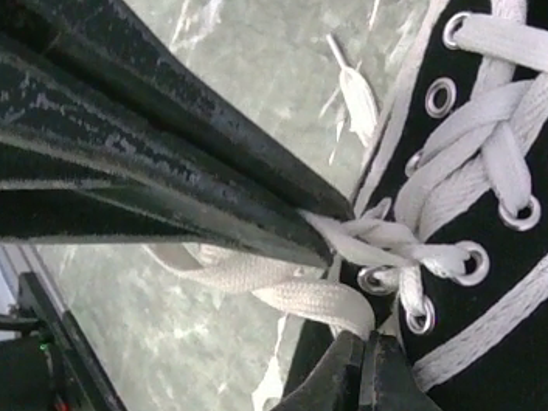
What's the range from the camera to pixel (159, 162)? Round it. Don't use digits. Eleven centimetres
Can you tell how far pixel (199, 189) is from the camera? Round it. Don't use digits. Eleven centimetres
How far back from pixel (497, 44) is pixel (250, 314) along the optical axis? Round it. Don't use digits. Eighteen centimetres
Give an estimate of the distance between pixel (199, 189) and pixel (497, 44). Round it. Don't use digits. Seven centimetres
